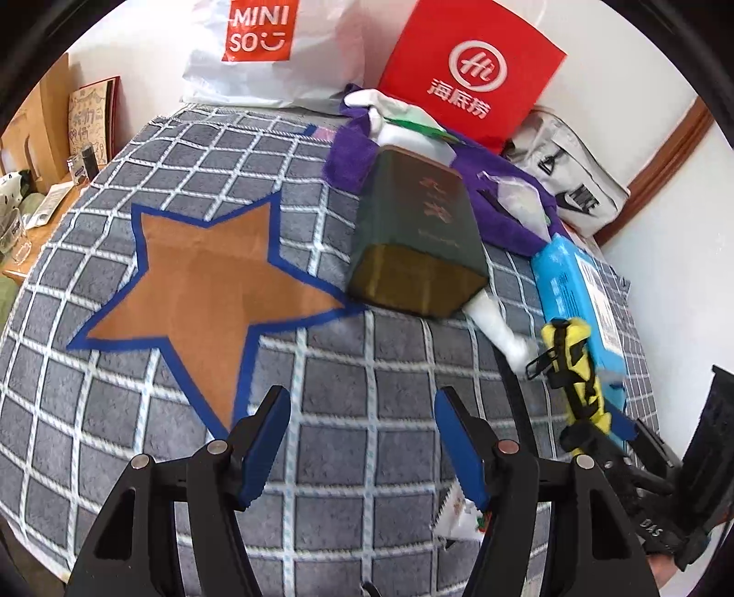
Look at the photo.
deeper object, the surface at (175, 174) vs the surface at (162, 253): The surface at (175, 174)
the dark green box at (418, 239) z-depth: 0.147 m
the surface at (601, 372) observed depth: 0.186 m
closest to lens, the snack packet at (459, 519) or the surface at (453, 328): The snack packet at (459, 519)
true distance the surface at (494, 436) to the surface at (601, 372): 0.206 m
depth of the surface at (494, 436): 0.078 m
spatial distance the dark green box at (418, 239) to the snack packet at (459, 519): 0.174 m
Euclidean distance the surface at (453, 328) to the surface at (491, 423): 0.077 m
